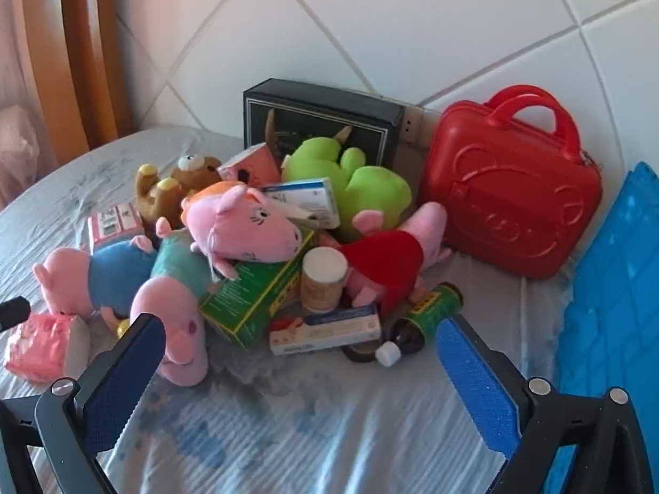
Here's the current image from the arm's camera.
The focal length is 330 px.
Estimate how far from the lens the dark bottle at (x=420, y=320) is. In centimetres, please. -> It's about 37.0 cm away.
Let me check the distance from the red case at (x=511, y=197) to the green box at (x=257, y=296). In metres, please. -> Roughly 0.378 m in a straight line.
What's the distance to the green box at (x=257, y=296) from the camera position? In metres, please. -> Roughly 0.337 m from the viewpoint.
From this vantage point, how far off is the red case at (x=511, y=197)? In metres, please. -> About 0.412 m.
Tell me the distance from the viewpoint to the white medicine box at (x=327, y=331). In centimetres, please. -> 37.3 cm or so.
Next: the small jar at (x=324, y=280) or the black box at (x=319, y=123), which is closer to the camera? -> It looks like the small jar is nearer.
